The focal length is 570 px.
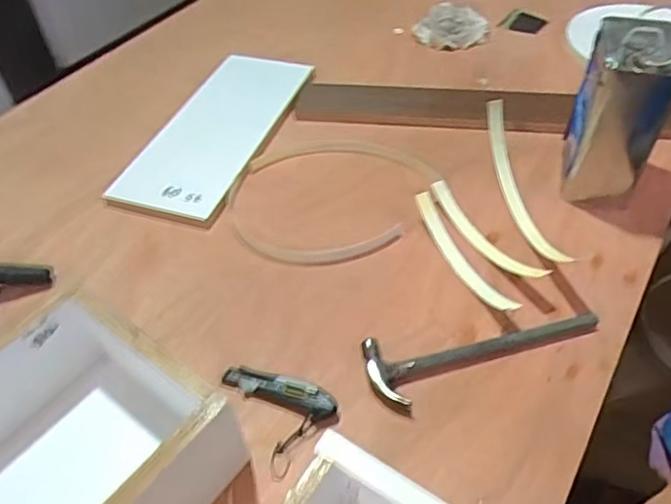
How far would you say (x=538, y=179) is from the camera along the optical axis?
94.5 cm

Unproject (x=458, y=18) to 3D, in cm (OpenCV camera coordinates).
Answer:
(25.9, -49.3, 120.5)

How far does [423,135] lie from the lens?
3.394ft

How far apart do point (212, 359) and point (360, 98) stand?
57.5 cm

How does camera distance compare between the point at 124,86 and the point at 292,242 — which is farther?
the point at 124,86

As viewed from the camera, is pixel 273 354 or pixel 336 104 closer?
pixel 273 354

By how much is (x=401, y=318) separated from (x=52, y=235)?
0.524m

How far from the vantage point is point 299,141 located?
1.011m

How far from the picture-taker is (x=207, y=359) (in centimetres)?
75.1

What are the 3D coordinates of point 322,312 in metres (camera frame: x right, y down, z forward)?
(-0.018, 0.084, 0.790)

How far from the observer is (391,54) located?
120.5 centimetres

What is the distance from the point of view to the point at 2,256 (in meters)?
0.823

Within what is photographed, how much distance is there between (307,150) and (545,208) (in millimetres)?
404

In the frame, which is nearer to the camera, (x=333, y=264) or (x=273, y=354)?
(x=273, y=354)

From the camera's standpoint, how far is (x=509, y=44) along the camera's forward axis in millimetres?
1193

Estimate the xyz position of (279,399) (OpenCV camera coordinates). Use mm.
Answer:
(-68, 178, 691)

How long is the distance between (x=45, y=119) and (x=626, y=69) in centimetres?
97.4

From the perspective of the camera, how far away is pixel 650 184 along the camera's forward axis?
89.6cm

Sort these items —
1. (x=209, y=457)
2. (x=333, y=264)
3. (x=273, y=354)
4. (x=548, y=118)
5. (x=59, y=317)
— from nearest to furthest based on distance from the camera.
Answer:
(x=209, y=457), (x=59, y=317), (x=273, y=354), (x=333, y=264), (x=548, y=118)

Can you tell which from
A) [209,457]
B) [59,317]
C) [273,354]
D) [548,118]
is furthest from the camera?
[548,118]

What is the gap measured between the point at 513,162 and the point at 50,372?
2.477ft

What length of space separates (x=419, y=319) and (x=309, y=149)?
0.378m

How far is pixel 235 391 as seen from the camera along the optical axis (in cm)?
70.5
